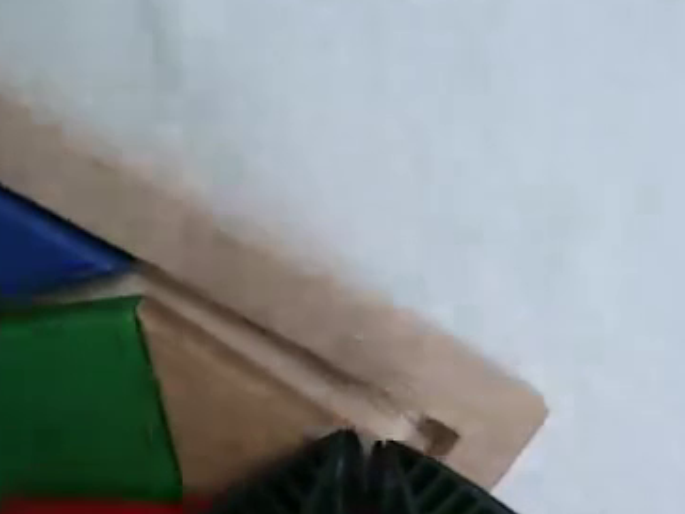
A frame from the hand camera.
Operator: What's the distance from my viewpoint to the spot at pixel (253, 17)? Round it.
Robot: The distance between the lens and the spot at pixel (253, 17) is 12 centimetres.
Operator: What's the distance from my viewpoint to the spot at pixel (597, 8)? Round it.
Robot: The distance between the lens and the spot at pixel (597, 8) is 11 centimetres.
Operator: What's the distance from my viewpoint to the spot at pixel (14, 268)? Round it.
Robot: The distance between the lens and the spot at pixel (14, 268) is 12 centimetres.
